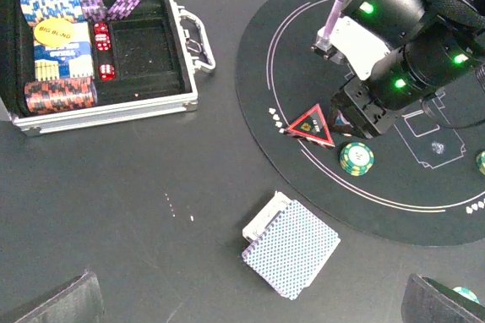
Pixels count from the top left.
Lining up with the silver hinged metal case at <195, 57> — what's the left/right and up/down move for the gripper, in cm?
8.1 cm to the left, 2.8 cm up.
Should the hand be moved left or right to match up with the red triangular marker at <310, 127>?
Right.
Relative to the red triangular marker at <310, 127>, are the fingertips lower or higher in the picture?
Lower.
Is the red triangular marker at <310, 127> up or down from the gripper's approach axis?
Down.
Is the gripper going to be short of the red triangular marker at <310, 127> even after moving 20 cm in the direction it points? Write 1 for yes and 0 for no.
1
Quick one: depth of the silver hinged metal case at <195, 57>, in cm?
45.5 cm.
